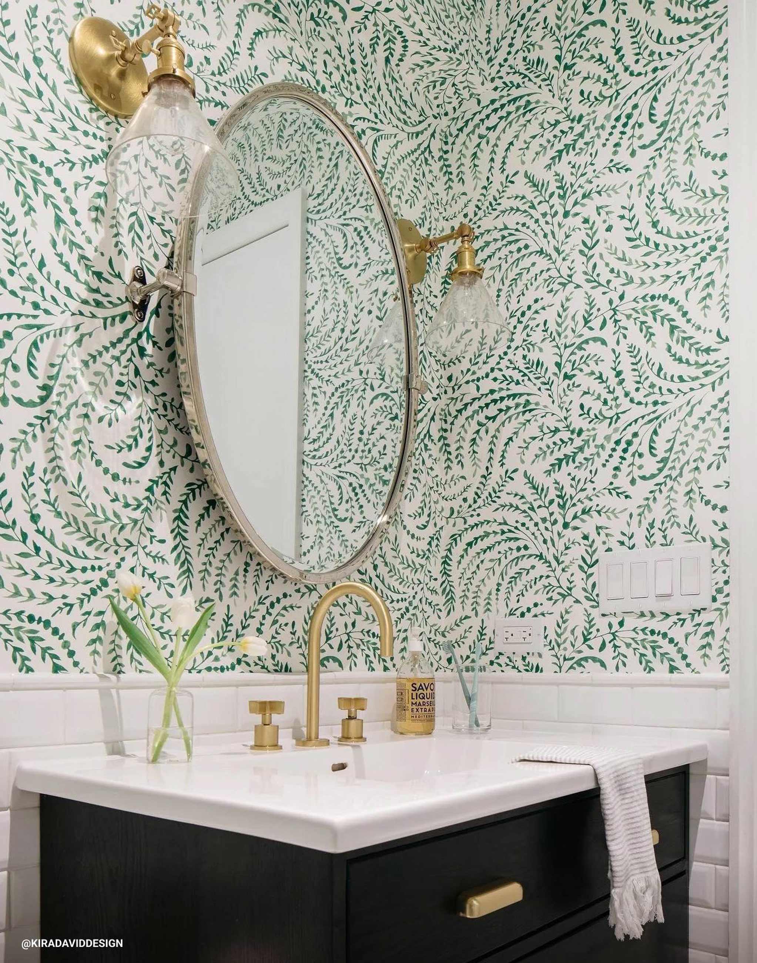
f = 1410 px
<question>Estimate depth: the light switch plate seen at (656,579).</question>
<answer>about 2.55 m</answer>
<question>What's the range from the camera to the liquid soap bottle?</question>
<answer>about 2.54 m</answer>
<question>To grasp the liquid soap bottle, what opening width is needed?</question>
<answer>about 0.07 m</answer>
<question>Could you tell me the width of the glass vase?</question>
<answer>about 0.07 m</answer>
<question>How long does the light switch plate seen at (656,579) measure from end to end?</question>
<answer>about 0.20 m</answer>
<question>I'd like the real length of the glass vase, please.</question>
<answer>about 0.11 m</answer>
